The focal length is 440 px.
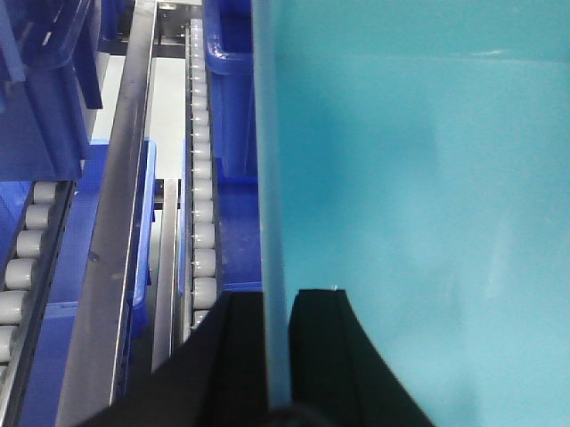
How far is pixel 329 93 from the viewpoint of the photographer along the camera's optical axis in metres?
0.23

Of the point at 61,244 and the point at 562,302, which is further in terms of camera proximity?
the point at 61,244

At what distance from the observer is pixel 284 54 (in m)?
0.23

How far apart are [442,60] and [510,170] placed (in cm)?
6.6

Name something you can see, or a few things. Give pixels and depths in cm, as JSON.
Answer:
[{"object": "roller tracks", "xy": [203, 179], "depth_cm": 53.1}, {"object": "pale blue bin", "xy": [419, 223], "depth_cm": 21.0}]

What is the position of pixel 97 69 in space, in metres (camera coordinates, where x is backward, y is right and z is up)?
(-0.545, -0.218, 0.153)

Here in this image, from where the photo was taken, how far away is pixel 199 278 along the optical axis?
0.45 m

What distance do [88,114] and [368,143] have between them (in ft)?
1.32

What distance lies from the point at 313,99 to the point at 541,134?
4.46 inches

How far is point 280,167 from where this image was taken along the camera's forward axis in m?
0.21

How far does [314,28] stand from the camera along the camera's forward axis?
0.22 metres

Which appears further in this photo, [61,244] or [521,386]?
[61,244]

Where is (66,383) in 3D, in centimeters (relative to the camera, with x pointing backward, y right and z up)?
(-32.3, -15.2, -13.9)

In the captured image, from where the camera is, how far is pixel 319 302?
104 mm

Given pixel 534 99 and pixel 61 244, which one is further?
pixel 61 244

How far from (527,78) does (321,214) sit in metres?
0.13

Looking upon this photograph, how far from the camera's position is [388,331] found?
0.20 metres

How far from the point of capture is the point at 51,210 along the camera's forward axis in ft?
1.61
